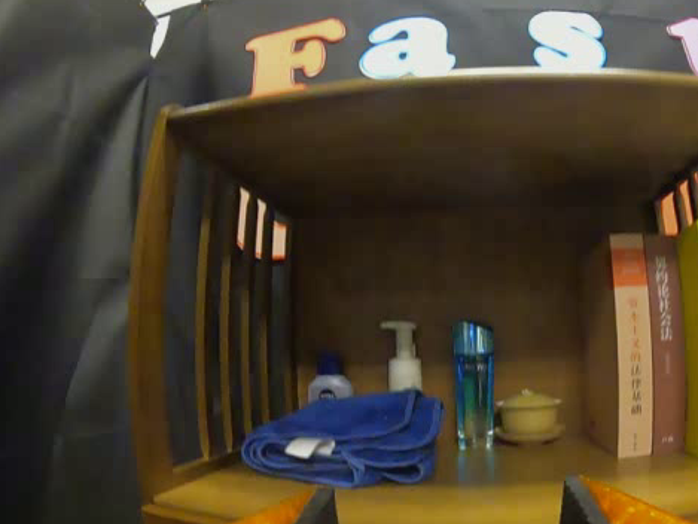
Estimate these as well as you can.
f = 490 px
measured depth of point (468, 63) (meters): 1.120
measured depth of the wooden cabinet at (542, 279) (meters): 0.670
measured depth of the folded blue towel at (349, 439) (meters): 0.448
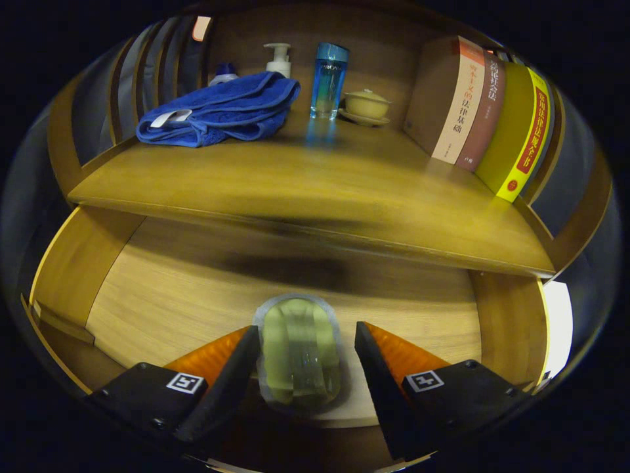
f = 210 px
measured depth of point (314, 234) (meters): 0.112
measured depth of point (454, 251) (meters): 0.113
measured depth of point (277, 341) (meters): 0.130
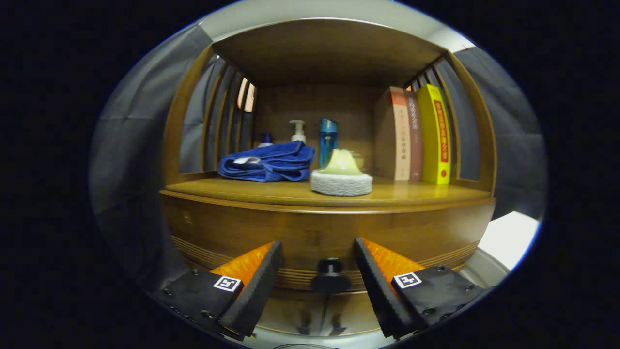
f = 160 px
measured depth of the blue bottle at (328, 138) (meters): 0.456
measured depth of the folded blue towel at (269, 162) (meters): 0.276
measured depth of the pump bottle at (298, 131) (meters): 0.483
